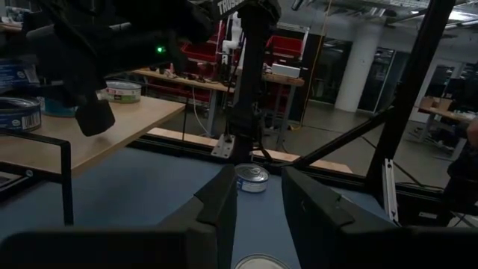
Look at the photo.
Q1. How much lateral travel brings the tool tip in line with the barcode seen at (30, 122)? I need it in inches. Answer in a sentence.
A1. The horizontal offset in the image from the tool tip to the barcode seen at (30, 122) is 11.3 inches to the left.

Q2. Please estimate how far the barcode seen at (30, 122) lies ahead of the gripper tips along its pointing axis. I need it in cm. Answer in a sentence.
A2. Projected onto the approach axis, the distance from the fingertips to the barcode seen at (30, 122) comes to 20.6 centimetres.

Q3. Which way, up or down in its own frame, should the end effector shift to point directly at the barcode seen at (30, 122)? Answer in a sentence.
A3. For pointing at the barcode seen at (30, 122), the required vertical shift in the tool frame is down.

